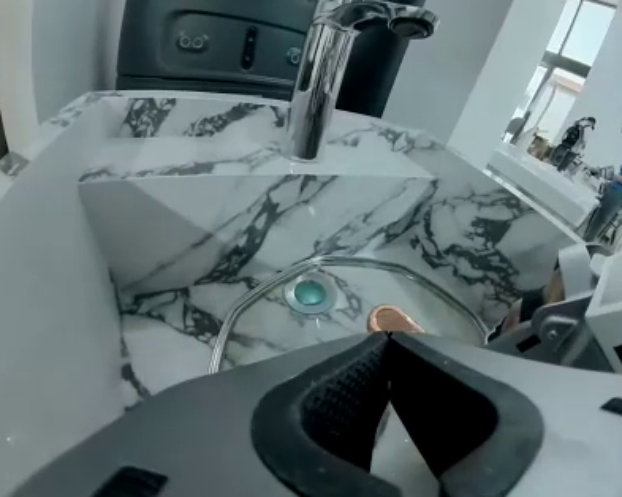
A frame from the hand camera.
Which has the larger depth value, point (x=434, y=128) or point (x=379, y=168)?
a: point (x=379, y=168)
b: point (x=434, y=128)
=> b
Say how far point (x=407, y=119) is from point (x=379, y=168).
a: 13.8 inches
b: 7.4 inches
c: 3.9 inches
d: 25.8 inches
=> a
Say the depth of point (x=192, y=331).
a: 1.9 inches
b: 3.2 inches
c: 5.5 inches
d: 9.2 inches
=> d
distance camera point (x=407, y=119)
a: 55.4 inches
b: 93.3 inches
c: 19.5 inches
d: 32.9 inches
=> c
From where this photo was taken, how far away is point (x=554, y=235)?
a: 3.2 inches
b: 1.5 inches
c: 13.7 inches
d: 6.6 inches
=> d
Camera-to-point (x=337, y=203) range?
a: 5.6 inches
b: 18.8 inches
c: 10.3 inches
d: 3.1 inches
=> c
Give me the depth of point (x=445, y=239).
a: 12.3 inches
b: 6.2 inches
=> a
